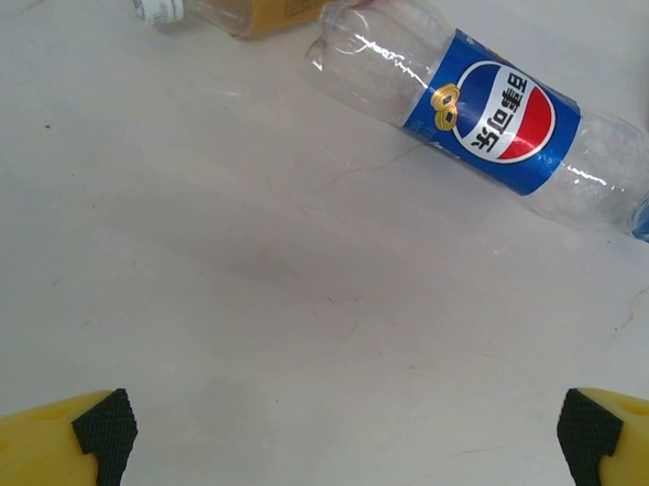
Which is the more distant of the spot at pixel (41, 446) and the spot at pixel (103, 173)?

The spot at pixel (103, 173)

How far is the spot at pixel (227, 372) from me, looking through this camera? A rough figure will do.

19 centimeters

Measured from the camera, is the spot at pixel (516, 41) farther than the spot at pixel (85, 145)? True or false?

True

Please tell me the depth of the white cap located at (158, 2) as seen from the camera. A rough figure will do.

20 centimeters

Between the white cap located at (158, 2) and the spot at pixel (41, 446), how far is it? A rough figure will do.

20 centimeters

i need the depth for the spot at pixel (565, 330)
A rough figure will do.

23 centimeters

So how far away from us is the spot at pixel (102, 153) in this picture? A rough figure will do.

21 centimeters

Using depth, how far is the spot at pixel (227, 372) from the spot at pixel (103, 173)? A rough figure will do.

11 centimeters

